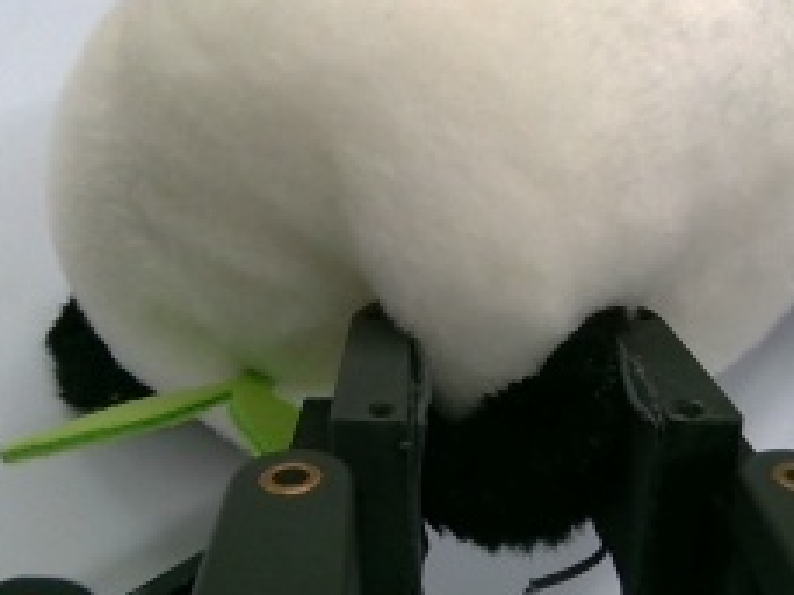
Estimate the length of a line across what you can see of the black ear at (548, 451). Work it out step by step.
True span ≈ 1.8 cm
Edges: (507, 388), (588, 513)
Span in pixels = √((588 - 507)² + (513 - 388)²) = 149 px
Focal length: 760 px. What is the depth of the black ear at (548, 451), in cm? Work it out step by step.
Distance = focal length × true span / span in pixels = 760 × 1.8 / 149 = 9.2 cm
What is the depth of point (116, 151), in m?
0.10
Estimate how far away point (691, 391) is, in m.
0.08
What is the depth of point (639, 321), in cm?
9.5
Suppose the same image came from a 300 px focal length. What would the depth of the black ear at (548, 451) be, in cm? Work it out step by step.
Distance = focal length × true span / span in pixels = 300 × 1.8 / 149 = 3.6 cm
